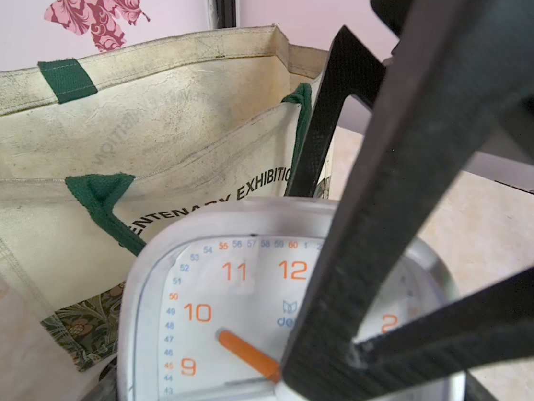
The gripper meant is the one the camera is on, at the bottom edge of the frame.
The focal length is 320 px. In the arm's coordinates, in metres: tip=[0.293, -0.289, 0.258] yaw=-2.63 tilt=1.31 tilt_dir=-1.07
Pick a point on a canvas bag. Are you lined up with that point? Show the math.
Canvas bag: at (142, 133)
Where the gripper would land if it went straight down: (279, 391)
Error right in the image ≈ -0.151 m
Error up in the image ≈ 0.288 m
Image right, in the arm's axes = (cos(yaw), sin(yaw)) = (cos(-2.63), sin(-2.63)) = (-0.872, -0.490)
Image up, in the arm's axes = (-sin(yaw), cos(yaw)) = (0.490, -0.872)
Move = error right * image right + error up * image up = -0.151 * (-0.872, -0.490) + 0.288 * (0.490, -0.872) = (0.273, -0.177) m
Target = tip + move = (0.293, -0.289) + (0.273, -0.177) = (0.566, -0.466) m
Distance to move = sqrt(0.273^2 + (-0.177)^2) = 0.325 m
Lined up (within 0.02 m)? 0.325 >= 0.02, so no
